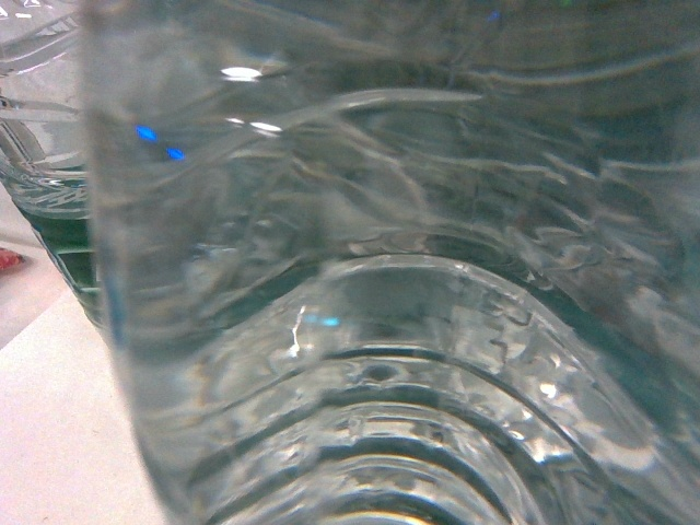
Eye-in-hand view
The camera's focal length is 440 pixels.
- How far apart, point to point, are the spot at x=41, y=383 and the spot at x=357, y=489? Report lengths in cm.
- 18.5 cm
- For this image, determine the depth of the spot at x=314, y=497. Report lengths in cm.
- 14.3 cm
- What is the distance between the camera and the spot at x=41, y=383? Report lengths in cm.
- 22.6 cm
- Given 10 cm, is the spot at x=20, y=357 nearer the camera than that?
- No
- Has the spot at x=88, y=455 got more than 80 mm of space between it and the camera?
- Yes
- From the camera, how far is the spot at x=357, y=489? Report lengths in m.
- 0.139 m
